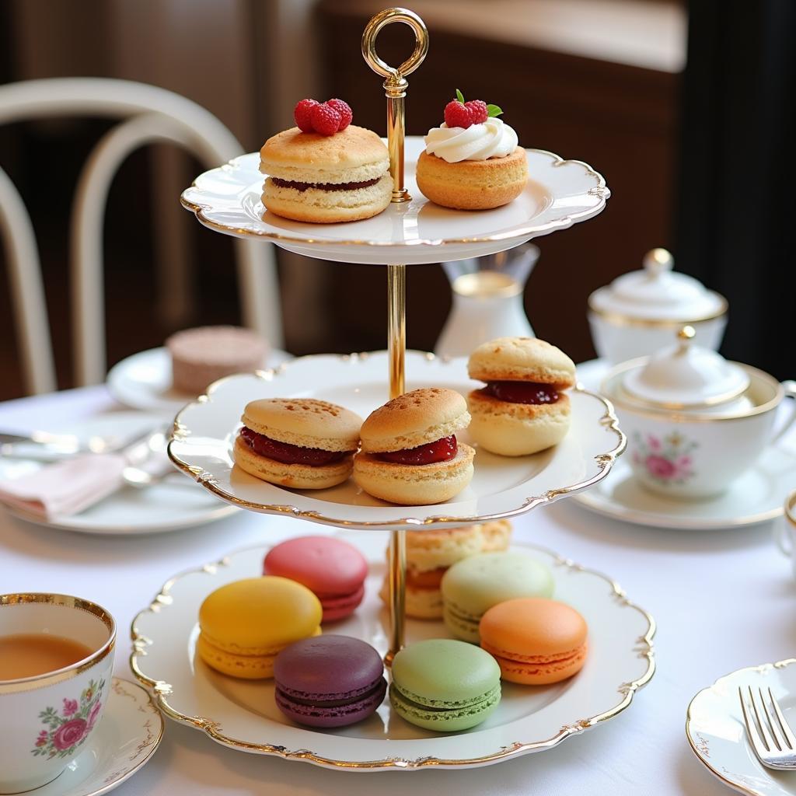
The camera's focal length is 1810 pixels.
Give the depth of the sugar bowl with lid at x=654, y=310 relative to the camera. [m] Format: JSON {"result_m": 1.263}
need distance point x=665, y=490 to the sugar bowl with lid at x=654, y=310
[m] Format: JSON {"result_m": 0.210}
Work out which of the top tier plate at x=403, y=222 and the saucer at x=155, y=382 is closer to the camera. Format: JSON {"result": "top tier plate"}
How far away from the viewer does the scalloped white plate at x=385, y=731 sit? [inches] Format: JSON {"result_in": 33.9}
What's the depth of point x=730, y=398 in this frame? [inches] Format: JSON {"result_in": 42.1}
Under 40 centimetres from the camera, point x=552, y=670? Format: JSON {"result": false}
